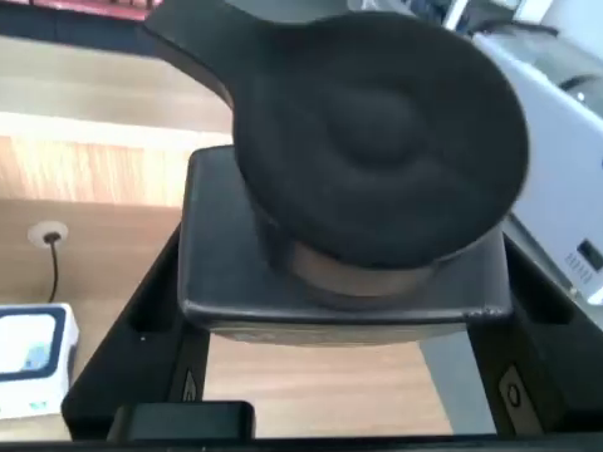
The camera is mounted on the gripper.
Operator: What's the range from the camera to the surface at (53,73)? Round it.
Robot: Approx. 49cm
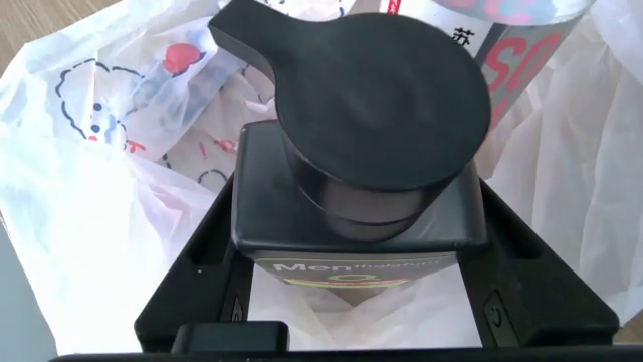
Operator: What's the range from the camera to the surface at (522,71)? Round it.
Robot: Approx. 9cm
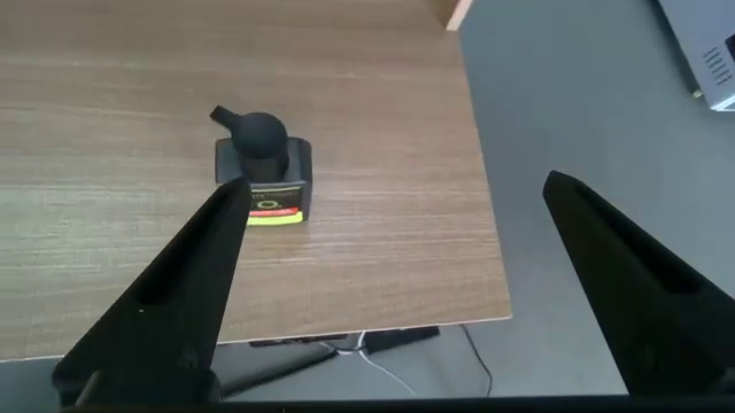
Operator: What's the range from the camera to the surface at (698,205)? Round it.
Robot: Approx. 129cm
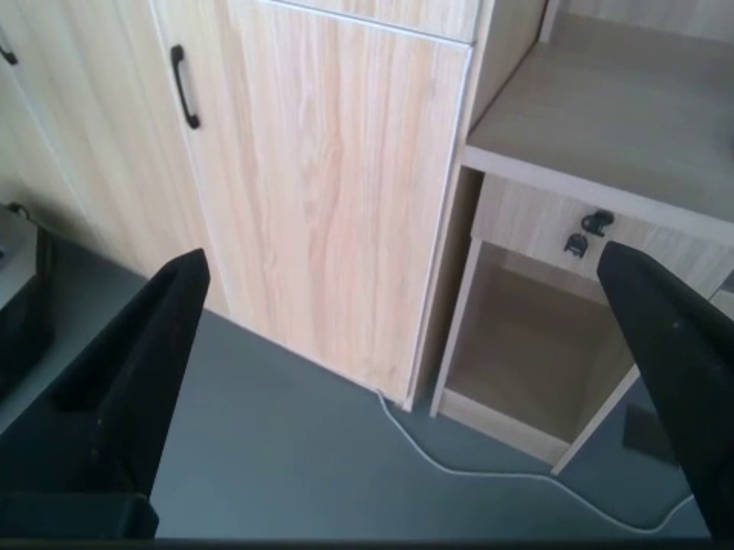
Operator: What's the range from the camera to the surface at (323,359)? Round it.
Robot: Approx. 106cm
